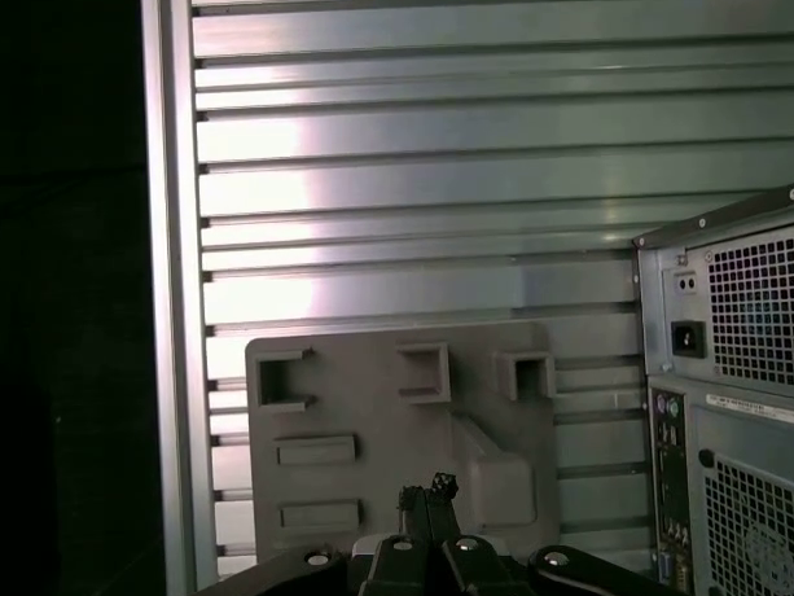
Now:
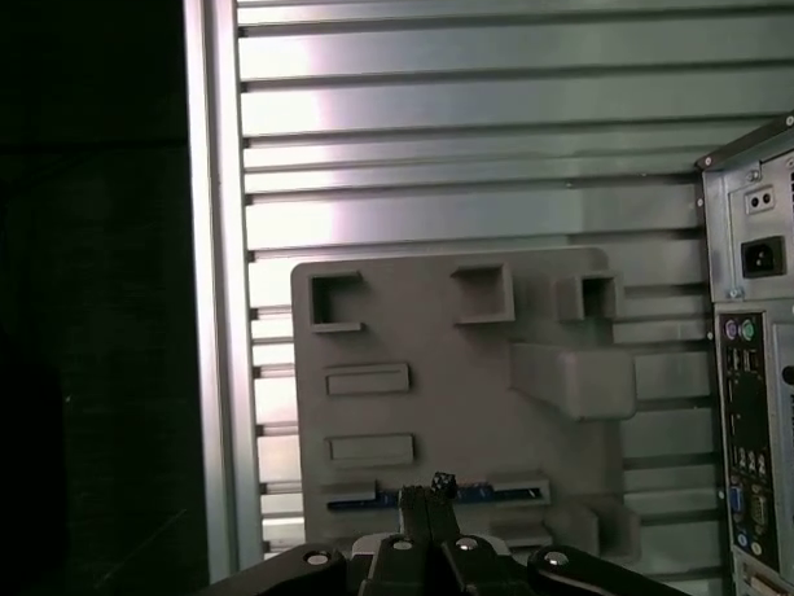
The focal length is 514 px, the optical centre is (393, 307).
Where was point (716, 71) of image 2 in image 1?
[654, 151]
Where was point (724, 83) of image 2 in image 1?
[661, 163]
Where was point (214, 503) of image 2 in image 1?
[174, 564]
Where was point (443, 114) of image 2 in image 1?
[392, 194]
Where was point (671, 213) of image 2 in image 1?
[610, 287]
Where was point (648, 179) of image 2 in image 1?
[588, 255]
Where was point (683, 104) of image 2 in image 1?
[622, 183]
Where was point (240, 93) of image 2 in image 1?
[198, 175]
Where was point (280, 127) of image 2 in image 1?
[236, 207]
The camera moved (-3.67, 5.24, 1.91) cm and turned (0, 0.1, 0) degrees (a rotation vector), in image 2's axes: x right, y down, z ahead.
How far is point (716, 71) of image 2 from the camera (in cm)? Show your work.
Same point in image 1: (654, 151)
Lens distortion: small
Corrected for the turn = (654, 151) rotated by (0, -0.1, 0) degrees = (653, 151)
Disparity in y = 151 - 71 = 80 px
Pixels from centre = 151 - 307 = -156 px
Depth = (focal length × move down - pixels from centre × move ahead) / disparity = (514 × 5.24 - (-156) × 1.91) / 80 = (2693.36 - (-297.96)) / 80 = 2991.32 / 80 = 37.4 cm
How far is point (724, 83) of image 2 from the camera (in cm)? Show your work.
Same point in image 1: (661, 163)
Lens distortion: small
Corrected for the turn = (661, 163) rotated by (0, -0.1, 0) degrees = (660, 163)
Disparity in y = 163 - 83 = 80 px
Pixels from centre = 163 - 307 = -144 px
Depth = (focal length × move down - pixels from centre × move ahead) / disparity = (514 × 5.24 - (-144) × 1.91) / 80 = (2693.36 - (-275.04)) / 80 = 2968.4 / 80 = 37.1 cm
